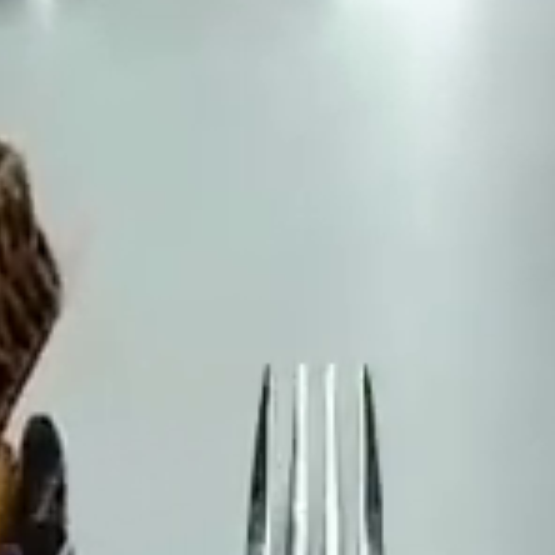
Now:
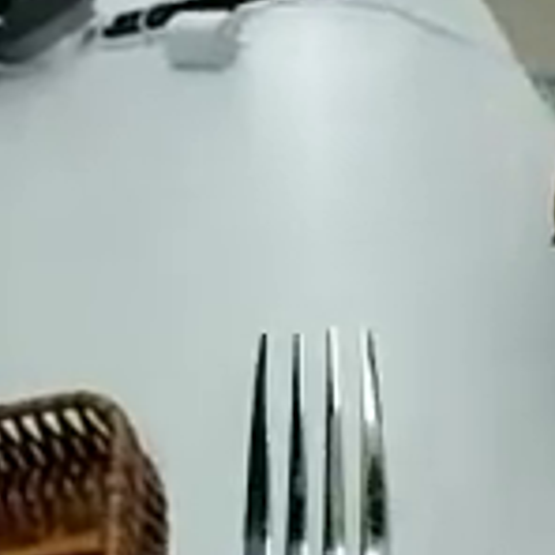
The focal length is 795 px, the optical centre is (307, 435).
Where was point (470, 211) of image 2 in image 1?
[542, 100]
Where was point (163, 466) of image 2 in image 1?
[75, 278]
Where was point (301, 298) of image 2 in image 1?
[312, 141]
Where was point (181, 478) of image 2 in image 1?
[92, 292]
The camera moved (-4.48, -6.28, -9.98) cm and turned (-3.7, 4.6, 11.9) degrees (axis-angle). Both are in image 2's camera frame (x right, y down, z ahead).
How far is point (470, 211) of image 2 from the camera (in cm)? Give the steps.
In image 1: (542, 100)
Lens distortion: too large to triangulate
Depth by eye ~ 41.2 cm
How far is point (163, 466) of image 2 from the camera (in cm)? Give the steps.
In image 1: (75, 278)
Lens distortion: too large to triangulate
Depth by eye ~ 34.1 cm
